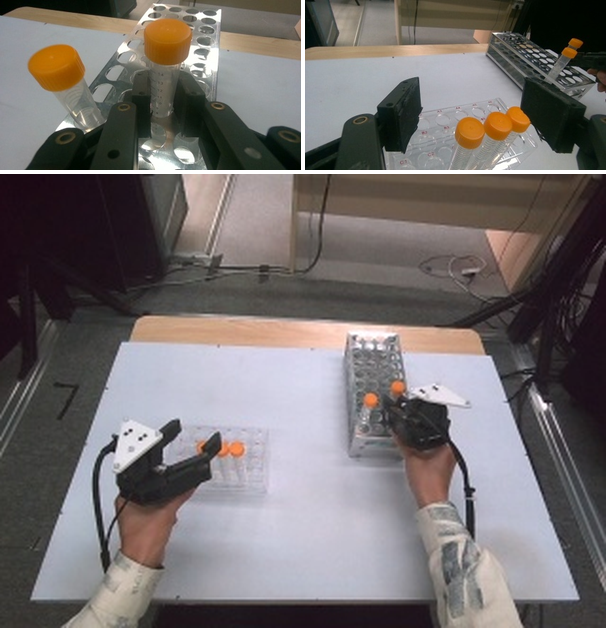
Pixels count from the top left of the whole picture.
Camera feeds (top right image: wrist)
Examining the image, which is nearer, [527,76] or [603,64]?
[603,64]

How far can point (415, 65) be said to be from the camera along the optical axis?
373 millimetres

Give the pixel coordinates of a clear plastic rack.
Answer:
(447, 117)

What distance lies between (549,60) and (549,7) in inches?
47.08

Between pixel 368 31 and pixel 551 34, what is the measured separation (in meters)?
2.13

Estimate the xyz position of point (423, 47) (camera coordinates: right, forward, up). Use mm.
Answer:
(-102, 488, 118)

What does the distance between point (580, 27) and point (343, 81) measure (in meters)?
1.33

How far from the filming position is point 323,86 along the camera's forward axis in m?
0.27

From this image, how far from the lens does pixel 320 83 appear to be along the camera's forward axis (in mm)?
276

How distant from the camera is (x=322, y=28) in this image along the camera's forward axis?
1.23 m

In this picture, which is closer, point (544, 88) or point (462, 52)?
point (544, 88)

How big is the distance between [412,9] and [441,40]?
77.8 centimetres

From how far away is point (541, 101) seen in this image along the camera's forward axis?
0.274 feet

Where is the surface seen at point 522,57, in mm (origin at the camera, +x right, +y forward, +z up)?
(153, 351, 64)

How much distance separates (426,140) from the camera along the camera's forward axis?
154 millimetres

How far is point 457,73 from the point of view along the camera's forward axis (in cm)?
37.7

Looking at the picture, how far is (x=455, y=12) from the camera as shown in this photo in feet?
5.02

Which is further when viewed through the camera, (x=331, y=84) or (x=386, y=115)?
(x=331, y=84)
